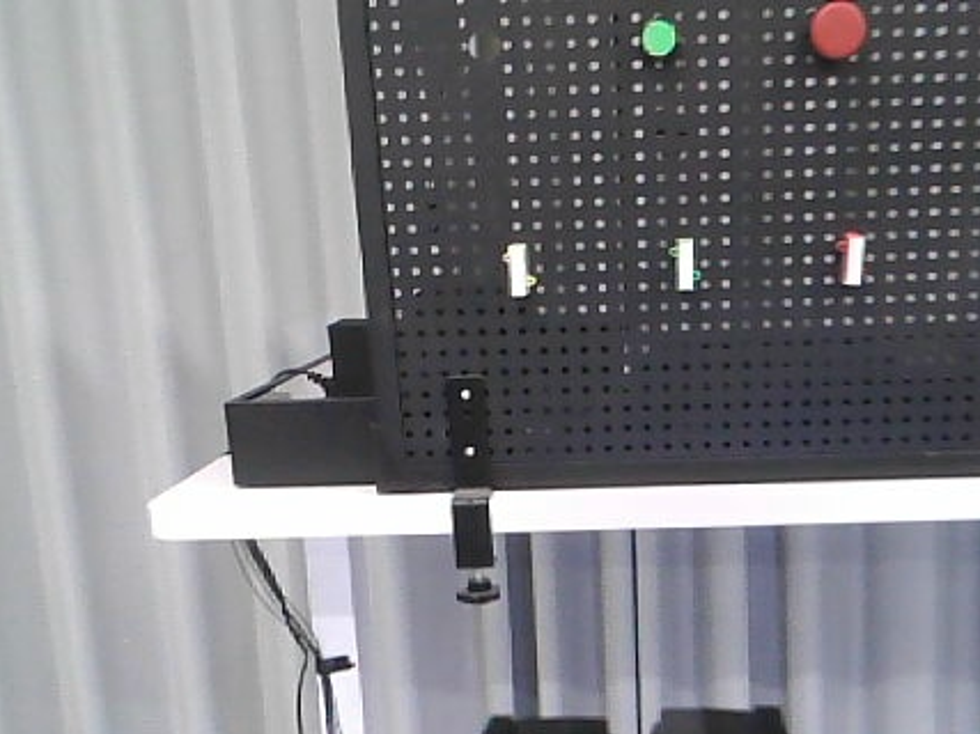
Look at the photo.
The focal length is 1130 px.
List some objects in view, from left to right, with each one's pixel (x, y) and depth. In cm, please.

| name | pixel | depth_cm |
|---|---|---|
| black box | [274, 439] | 93.0 |
| black clamp | [467, 393] | 88.4 |
| white clip | [522, 283] | 85.6 |
| green round magnet | [659, 37] | 81.3 |
| white clip | [682, 251] | 84.5 |
| white clip | [852, 248] | 84.7 |

